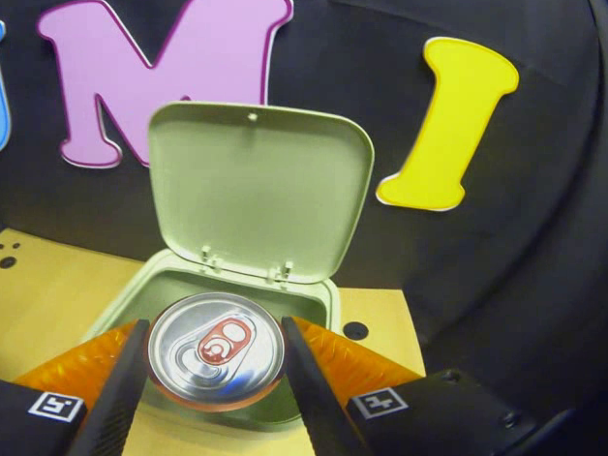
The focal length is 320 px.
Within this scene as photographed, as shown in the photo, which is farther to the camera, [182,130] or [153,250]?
[153,250]

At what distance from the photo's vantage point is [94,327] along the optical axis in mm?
208

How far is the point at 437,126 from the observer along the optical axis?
38.3cm

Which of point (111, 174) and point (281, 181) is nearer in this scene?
point (281, 181)

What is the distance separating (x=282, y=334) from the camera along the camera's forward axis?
0.13m

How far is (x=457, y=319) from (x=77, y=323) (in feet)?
2.89

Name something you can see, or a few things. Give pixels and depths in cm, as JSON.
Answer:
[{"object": "red pop can", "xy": [216, 350], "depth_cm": 11.9}]

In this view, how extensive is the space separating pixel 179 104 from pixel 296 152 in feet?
0.35

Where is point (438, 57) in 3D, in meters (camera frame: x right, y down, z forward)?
(0.192, -0.227, 0.313)

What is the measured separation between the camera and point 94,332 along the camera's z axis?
204 mm

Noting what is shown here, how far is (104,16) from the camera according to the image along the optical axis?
0.784 ft

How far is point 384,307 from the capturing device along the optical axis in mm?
653

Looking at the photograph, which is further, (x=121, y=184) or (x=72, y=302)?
(x=72, y=302)

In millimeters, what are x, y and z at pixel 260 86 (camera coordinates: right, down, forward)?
(-44, -193, 338)

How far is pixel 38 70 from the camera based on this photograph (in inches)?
10.47

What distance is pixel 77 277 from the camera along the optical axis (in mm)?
564

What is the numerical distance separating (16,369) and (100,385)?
54.2cm

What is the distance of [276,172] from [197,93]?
0.623ft
